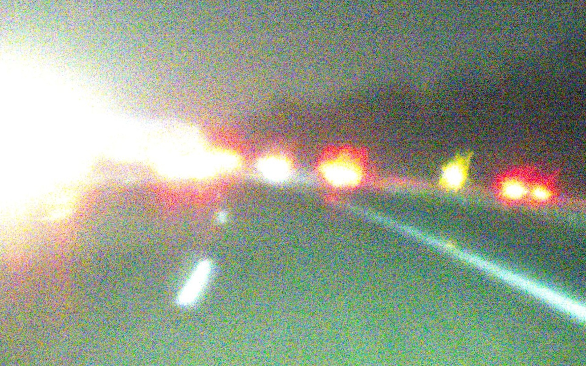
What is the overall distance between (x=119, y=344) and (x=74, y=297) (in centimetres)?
353

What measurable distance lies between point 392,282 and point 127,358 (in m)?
6.95

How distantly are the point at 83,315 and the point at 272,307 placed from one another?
1851 millimetres

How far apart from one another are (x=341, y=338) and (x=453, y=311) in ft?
7.85

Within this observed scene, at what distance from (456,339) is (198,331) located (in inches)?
85.5

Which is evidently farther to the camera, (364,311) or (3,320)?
(364,311)

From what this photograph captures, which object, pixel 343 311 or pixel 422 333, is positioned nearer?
pixel 422 333

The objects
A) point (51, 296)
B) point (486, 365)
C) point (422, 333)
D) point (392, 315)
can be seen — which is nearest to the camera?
point (486, 365)

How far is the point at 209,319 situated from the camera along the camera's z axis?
13.8m

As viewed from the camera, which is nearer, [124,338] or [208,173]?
[124,338]

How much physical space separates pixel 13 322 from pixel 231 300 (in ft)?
8.40

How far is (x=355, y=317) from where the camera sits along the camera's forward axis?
14048 mm

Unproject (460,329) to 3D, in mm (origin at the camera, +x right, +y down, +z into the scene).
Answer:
(1405, 1224, 12789)

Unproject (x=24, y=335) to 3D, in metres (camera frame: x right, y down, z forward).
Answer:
(-2.26, 1.27, 12.87)

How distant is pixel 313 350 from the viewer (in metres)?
11.8

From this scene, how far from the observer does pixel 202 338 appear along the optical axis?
12204 millimetres

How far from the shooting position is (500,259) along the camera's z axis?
2176 cm

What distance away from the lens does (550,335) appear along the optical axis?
12.8 m

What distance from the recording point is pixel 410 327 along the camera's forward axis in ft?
43.6

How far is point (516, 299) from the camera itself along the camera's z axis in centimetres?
1584

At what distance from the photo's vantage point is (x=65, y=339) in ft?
40.6

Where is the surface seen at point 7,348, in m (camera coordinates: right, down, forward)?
(-2.16, 1.25, 11.63)

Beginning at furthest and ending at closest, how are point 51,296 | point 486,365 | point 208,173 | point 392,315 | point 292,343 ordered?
point 208,173 > point 51,296 > point 392,315 > point 292,343 > point 486,365
